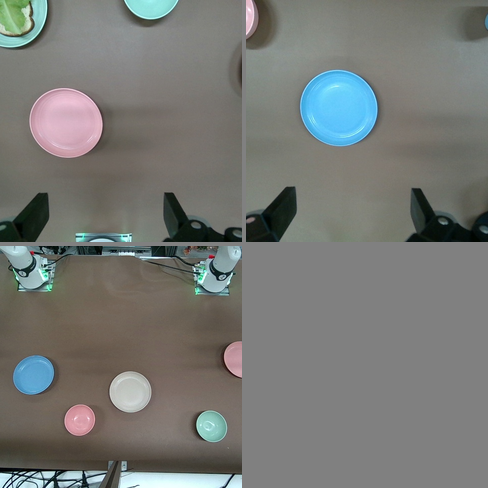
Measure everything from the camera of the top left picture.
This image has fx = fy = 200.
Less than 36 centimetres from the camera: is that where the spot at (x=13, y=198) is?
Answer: no
